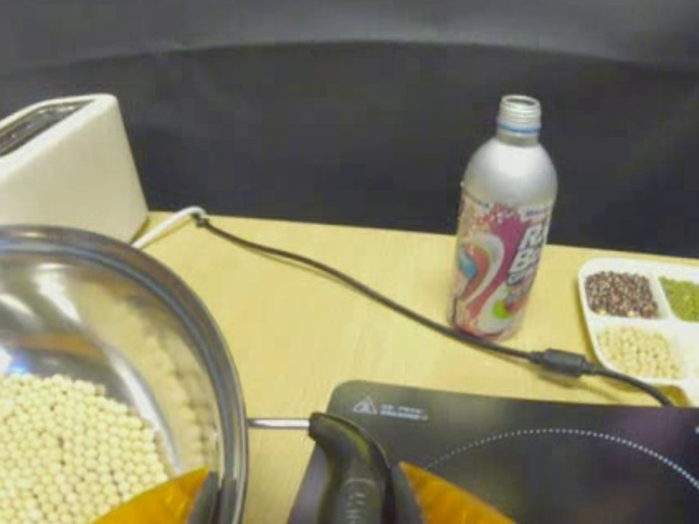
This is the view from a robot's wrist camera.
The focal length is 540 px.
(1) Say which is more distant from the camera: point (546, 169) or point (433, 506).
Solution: Point (546, 169).
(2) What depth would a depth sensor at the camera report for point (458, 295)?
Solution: 403 mm.
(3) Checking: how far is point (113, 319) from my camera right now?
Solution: 231 mm.
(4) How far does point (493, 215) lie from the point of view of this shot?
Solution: 344 mm.
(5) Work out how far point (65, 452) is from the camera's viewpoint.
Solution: 201 mm.
